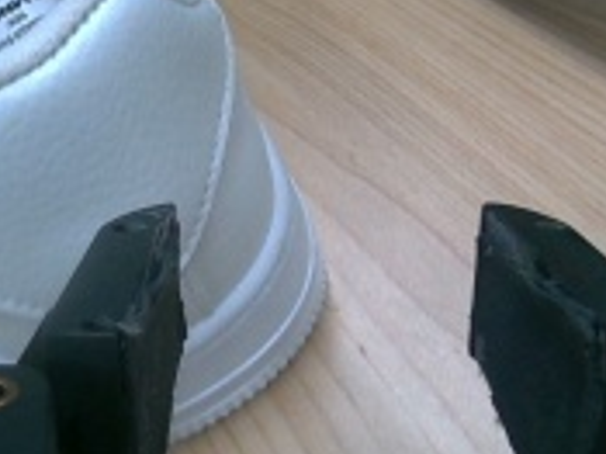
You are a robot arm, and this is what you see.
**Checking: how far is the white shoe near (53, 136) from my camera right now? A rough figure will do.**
104 mm

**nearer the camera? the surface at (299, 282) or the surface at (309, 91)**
the surface at (299, 282)

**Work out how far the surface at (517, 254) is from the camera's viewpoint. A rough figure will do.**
89 mm

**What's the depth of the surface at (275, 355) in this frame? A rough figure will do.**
161 mm

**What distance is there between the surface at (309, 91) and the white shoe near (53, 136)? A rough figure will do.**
123 mm

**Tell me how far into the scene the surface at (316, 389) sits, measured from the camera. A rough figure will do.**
168 mm

